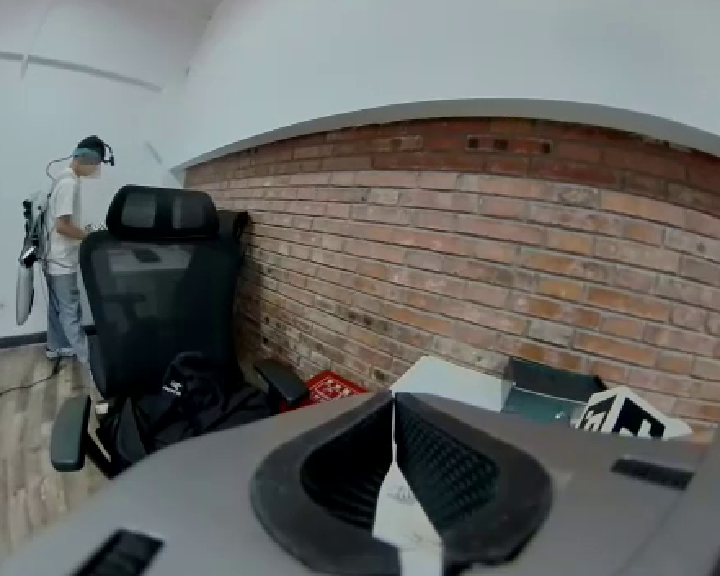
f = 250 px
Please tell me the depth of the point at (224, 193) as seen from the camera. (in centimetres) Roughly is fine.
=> 141 centimetres
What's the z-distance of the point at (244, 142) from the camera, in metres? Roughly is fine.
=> 1.05 metres
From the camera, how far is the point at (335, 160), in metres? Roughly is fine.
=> 0.86 metres
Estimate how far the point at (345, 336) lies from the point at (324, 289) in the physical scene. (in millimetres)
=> 198 millimetres
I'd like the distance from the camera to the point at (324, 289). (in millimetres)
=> 952 millimetres
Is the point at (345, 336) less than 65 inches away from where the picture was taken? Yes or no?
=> yes
